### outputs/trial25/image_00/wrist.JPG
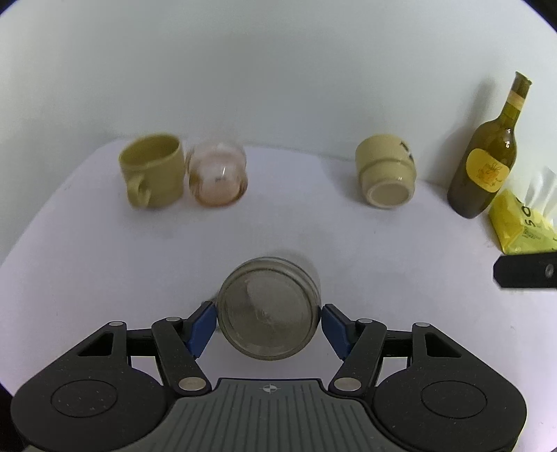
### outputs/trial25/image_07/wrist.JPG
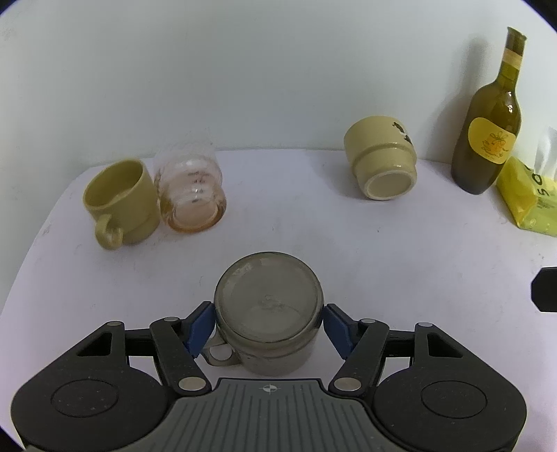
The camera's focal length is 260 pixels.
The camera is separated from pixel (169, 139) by 36.4 cm.
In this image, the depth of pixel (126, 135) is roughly 33.8 cm.
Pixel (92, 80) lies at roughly 25.3 cm from the camera.
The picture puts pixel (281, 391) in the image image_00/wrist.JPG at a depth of 6.0 cm.
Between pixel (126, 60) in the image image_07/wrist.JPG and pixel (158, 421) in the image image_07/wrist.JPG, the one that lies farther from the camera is pixel (126, 60) in the image image_07/wrist.JPG.
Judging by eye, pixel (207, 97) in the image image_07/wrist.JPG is 31.4 cm from the camera.
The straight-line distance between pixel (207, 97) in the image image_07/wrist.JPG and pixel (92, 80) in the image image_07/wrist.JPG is 17.7 cm.
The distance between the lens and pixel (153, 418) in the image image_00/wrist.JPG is 4.6 cm.
